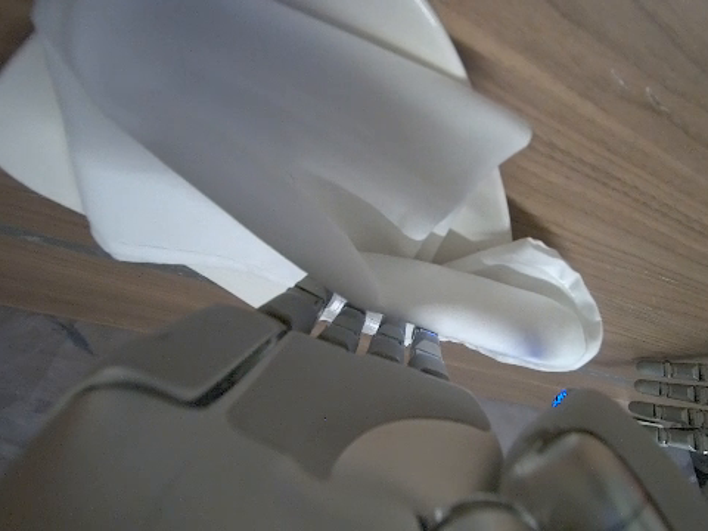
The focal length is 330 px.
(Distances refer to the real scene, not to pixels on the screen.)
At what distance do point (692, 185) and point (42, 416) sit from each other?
63.3cm

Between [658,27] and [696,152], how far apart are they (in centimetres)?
6.0

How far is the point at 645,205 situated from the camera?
140mm

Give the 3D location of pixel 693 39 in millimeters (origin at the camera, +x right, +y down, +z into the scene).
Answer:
(101, -62, 85)

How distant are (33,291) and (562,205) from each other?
0.51 metres

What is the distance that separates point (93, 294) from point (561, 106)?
44.8 cm

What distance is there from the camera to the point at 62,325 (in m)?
0.48

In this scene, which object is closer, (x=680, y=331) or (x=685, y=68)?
(x=685, y=68)

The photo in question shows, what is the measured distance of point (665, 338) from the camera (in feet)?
0.88

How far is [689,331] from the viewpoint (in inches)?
9.69

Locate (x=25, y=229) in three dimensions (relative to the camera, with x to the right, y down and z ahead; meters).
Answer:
(-0.231, -0.023, 0.278)

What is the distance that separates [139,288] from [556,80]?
0.38 metres

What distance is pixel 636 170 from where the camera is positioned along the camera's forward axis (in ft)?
0.41

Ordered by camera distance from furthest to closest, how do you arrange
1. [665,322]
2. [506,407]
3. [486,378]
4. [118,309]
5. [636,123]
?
1. [506,407]
2. [486,378]
3. [118,309]
4. [665,322]
5. [636,123]

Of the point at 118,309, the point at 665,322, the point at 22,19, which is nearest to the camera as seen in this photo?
the point at 22,19

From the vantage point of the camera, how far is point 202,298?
0.35m

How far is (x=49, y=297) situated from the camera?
16.50 inches

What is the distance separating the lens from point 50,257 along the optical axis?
12.44 inches

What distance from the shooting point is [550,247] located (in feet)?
0.59

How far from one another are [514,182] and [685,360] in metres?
0.35

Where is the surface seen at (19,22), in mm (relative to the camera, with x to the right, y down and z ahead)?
(-108, -74, 130)

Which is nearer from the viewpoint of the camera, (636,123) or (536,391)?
(636,123)
